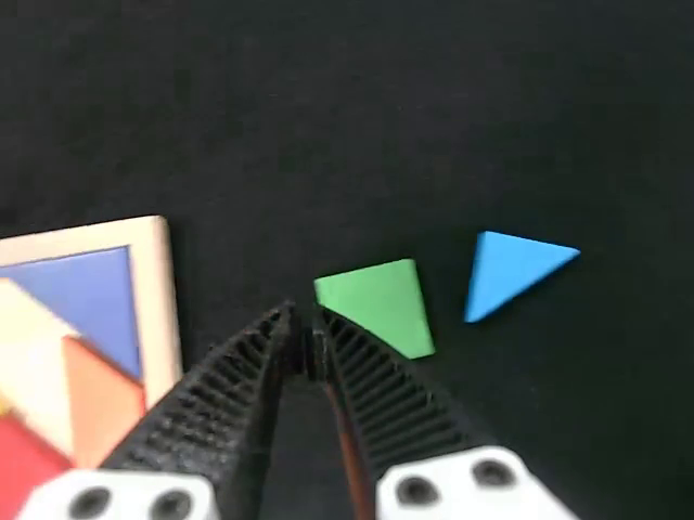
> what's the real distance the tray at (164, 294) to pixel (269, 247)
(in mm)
Approximately 41 mm
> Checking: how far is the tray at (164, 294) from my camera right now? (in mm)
Approximately 177 mm
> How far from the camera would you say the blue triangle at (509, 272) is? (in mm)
Approximately 179 mm
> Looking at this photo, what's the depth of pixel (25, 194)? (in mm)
Approximately 190 mm
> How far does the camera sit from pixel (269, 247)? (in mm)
Approximately 188 mm
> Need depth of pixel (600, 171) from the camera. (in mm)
Approximately 193 mm
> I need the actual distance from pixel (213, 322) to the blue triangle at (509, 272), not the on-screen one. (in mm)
Approximately 110 mm
